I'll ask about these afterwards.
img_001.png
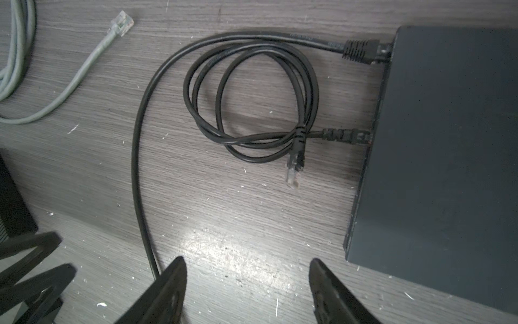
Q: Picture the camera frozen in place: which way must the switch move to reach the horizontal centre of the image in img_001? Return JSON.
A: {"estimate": "left"}
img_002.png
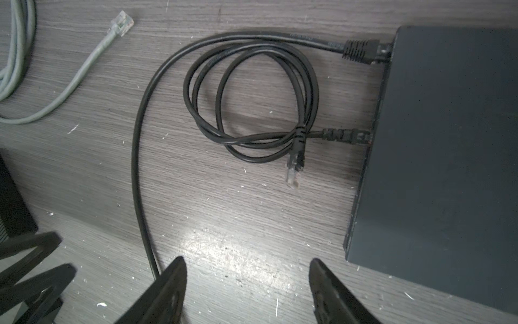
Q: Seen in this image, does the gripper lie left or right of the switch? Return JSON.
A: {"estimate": "left"}
